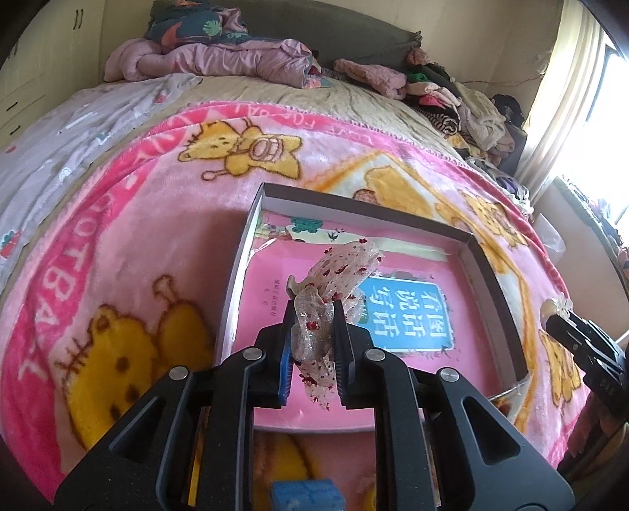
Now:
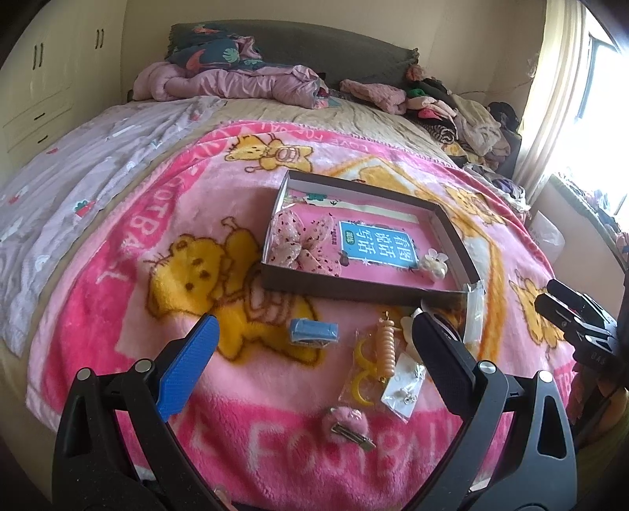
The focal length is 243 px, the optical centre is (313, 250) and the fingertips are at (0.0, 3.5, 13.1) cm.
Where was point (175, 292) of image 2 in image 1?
[97, 419]
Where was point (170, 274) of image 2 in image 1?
[90, 383]
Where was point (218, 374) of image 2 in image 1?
out of view
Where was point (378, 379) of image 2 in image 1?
out of view
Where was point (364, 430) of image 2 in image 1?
out of view
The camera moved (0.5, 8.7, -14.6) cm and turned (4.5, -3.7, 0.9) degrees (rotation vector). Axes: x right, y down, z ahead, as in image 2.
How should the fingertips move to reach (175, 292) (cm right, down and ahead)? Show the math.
Same point in image 1: (97, 419)
Lens distortion: too large to triangulate
Depth ~ 22.2 cm
Right of the camera ~ -14.5 cm
Down from the camera ~ 4.3 cm
From the fingertips = (right, down, depth) - fingertips = (-14.5, 4.3, 22.2) - (0.0, 3.5, 13.1) = (-14.5, 0.8, 9.1) cm
Between the fingers? no
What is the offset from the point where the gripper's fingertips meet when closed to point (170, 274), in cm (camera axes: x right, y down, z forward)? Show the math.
Same point in image 1: (90, 383)
Lens distortion: too large to triangulate
Depth ~ 24.1 cm
Right of the camera ~ -16.4 cm
Down from the camera ~ 2.7 cm
From the fingertips = (right, down, depth) - fingertips = (-16.4, 2.7, 24.1) - (0.0, 3.5, 13.1) = (-16.4, -0.8, 11.0) cm
Between the fingers? no
